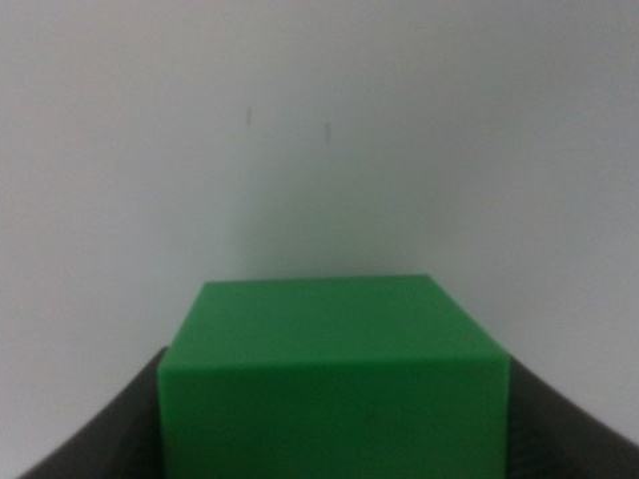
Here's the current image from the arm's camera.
Q1. Distance between the green cube near <334, 373> and point <4, 63> please
I need it in inches. Round it.
A1. 4 inches

Q2. Report the depth value at point <274, 281>. I need it in inches. Round it.
A2. 6 inches

